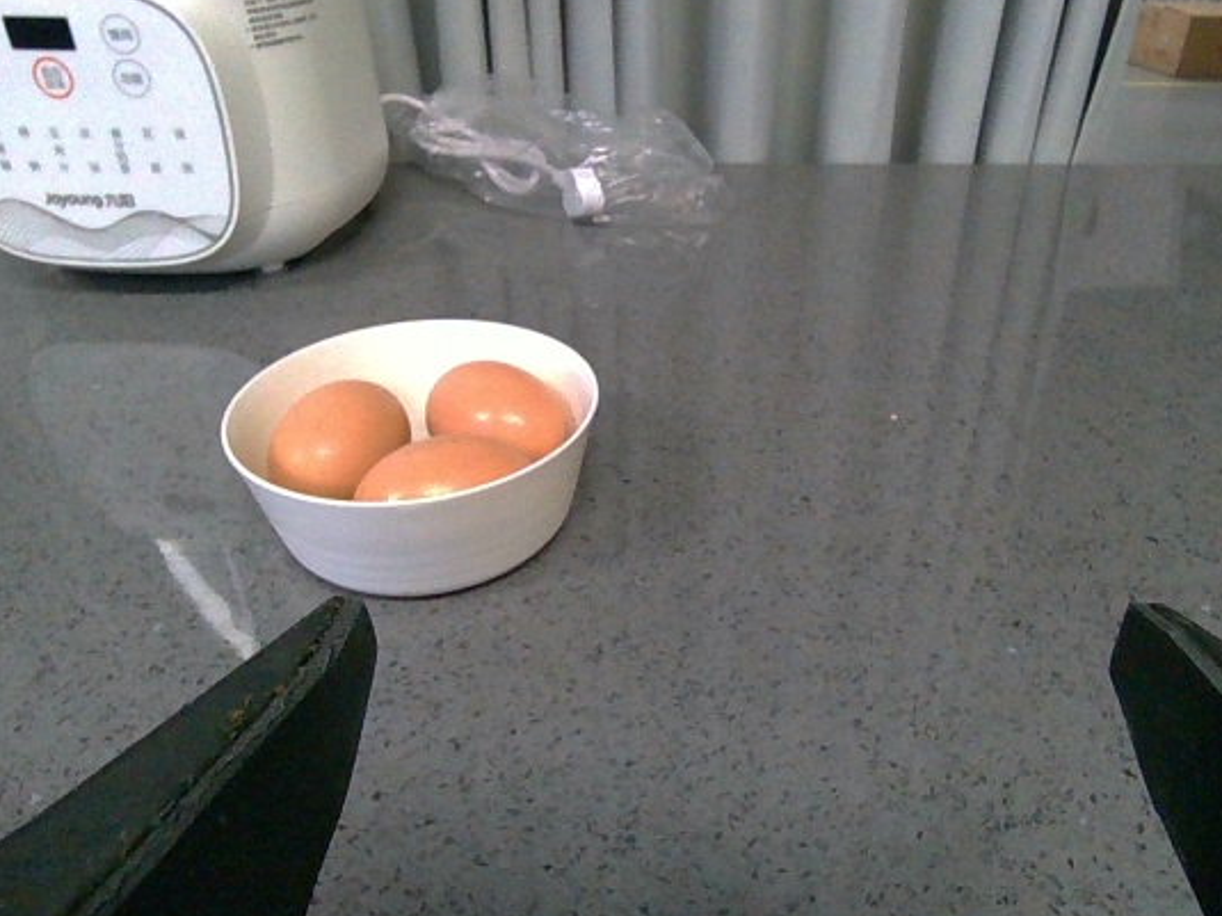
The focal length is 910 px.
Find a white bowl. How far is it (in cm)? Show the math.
Position in the image: (428, 547)
Endpoints: (229, 458), (581, 458)
Size in pixels = 581 - 229 = 352 px
Real size ~ 10.4 cm
Depth = focal length * real size / size in pixels = 910 * 10.4 / 352 = 26.9 cm
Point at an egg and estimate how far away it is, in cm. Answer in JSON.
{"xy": [336, 432], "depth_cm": 28.6}
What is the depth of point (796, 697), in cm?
24.7
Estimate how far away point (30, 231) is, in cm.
45.0
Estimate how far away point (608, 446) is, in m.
0.357
